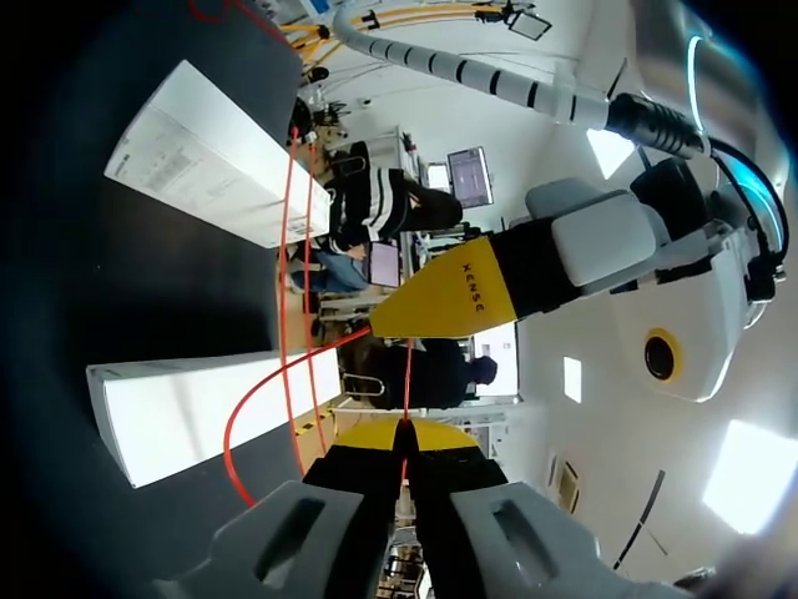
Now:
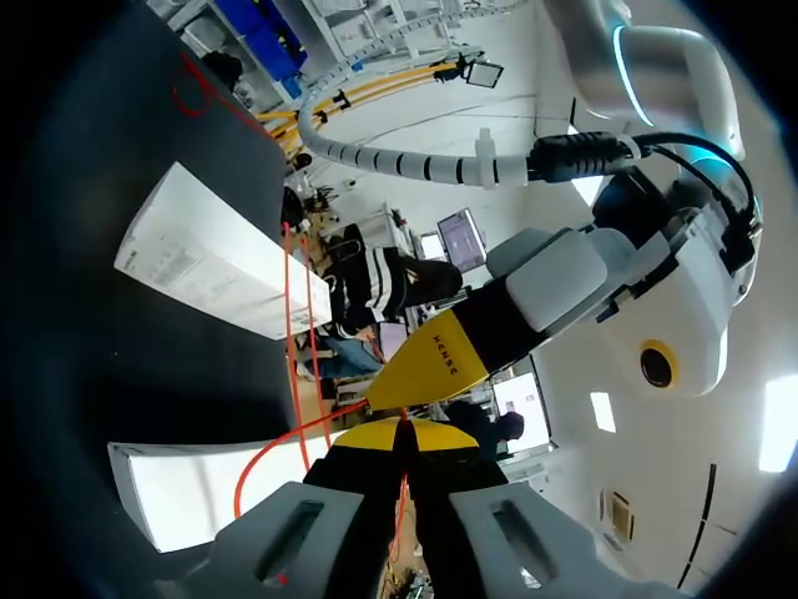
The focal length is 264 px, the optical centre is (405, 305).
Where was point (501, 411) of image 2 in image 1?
[477, 352]
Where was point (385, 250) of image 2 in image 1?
[391, 171]
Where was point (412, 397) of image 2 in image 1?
[423, 329]
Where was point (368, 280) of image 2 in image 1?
[369, 198]
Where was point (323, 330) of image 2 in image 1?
[315, 242]
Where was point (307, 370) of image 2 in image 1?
[293, 281]
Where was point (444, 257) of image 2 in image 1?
[448, 189]
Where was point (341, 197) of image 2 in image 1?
[352, 114]
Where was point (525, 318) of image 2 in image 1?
[565, 269]
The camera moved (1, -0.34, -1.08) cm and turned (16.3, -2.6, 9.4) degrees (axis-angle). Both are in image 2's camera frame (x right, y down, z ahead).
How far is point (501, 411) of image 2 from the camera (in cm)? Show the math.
Same point in image 1: (477, 352)
Lens distortion: too large to triangulate
Estimated depth ≈ 188.4 cm
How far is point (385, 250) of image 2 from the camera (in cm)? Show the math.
Same point in image 1: (391, 171)
Lens distortion: too large to triangulate
Estimated depth ≈ 114.7 cm
